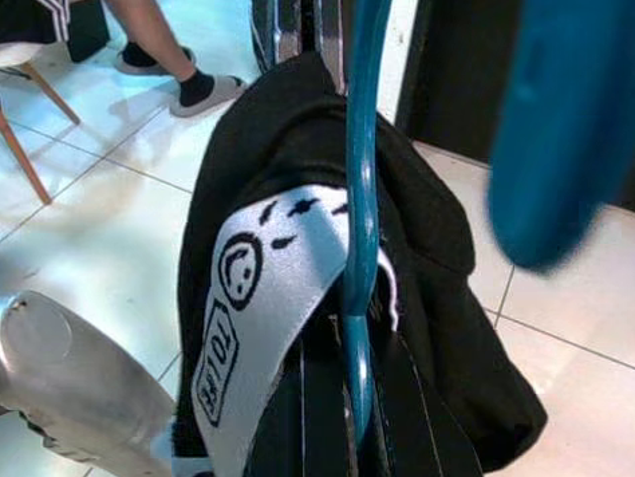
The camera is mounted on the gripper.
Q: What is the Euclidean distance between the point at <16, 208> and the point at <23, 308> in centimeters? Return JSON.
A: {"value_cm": 104.2}
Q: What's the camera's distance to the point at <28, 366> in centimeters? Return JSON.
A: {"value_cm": 34.4}
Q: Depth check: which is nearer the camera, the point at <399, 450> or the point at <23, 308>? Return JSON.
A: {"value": "point at <399, 450>"}
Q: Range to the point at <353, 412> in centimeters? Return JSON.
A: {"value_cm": 7.5}
